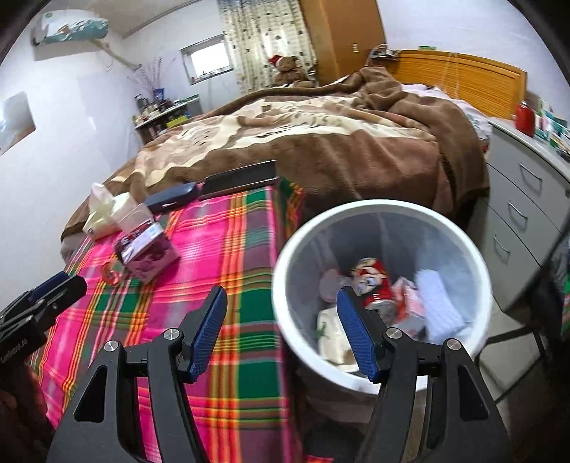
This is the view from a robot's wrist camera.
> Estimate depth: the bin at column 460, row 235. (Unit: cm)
approx. 19.9 cm
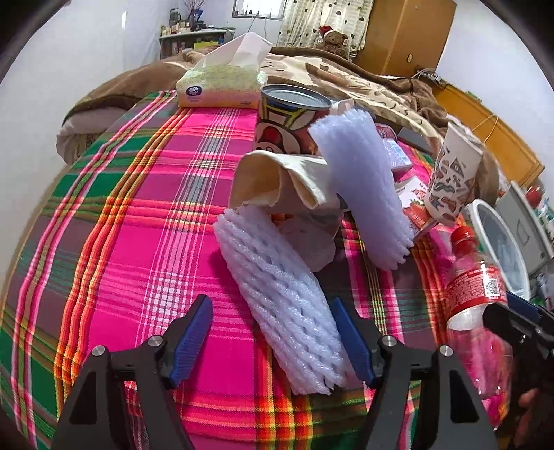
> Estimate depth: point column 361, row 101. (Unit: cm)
approx. 50.7 cm
